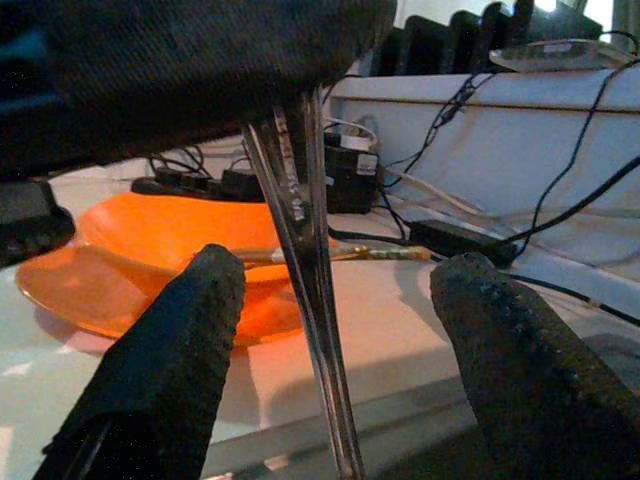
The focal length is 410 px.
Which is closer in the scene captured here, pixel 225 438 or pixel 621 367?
pixel 225 438

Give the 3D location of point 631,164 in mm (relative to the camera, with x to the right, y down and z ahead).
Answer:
(260, -56, 329)

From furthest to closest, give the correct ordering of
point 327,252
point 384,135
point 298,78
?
point 384,135, point 327,252, point 298,78

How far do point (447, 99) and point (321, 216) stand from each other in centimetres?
55.1

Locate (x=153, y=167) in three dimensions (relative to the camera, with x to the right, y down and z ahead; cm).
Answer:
(-29.1, -11.5, 70.6)

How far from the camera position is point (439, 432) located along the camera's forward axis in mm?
223

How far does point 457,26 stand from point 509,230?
36.2cm

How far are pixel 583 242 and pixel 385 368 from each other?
0.968ft

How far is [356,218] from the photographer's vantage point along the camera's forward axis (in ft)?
2.149

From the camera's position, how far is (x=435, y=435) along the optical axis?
221 mm

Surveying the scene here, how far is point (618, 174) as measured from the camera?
336 mm

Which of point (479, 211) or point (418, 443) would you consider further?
point (479, 211)

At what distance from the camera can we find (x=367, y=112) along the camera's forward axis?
0.763 metres

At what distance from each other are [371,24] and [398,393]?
229 millimetres

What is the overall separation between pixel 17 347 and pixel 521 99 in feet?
1.746

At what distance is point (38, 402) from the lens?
0.204 meters

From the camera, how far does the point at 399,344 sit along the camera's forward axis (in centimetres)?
30.1

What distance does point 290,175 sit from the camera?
0.080m

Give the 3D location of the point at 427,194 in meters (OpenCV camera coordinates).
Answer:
(0.168, -0.059, 0.617)

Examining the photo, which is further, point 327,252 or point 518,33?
point 518,33

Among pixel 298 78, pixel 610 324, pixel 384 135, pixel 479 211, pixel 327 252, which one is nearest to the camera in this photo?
pixel 298 78

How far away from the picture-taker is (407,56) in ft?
2.317
